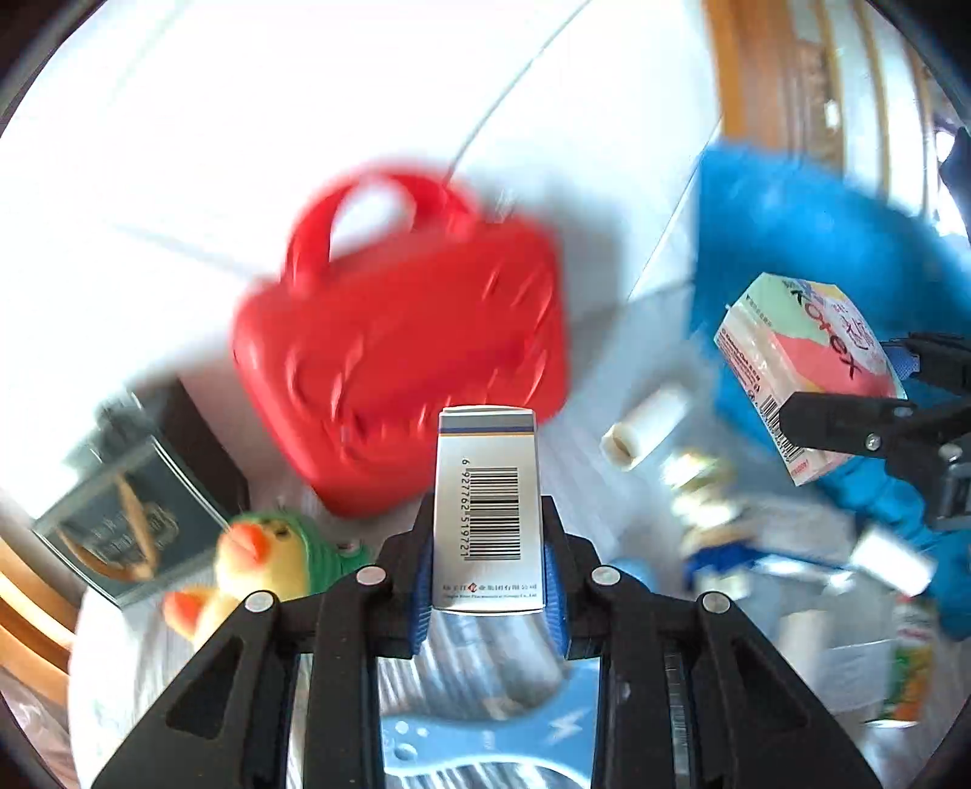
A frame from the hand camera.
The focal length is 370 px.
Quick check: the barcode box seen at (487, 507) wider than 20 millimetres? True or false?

true

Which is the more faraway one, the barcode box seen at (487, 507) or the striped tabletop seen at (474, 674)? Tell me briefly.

That's the striped tabletop.

